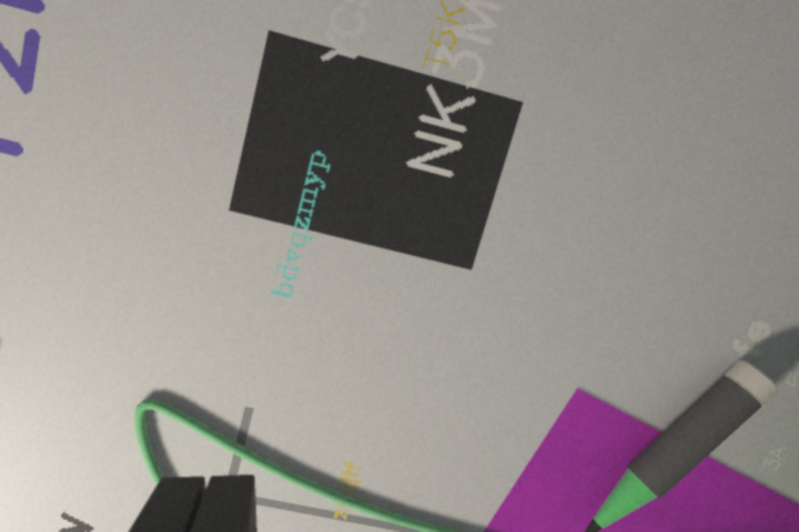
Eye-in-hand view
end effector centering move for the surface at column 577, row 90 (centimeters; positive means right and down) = (11.6, -9.8)
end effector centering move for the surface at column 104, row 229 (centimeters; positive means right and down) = (-5.6, -4.8)
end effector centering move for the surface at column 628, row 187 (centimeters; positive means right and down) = (13.9, -6.3)
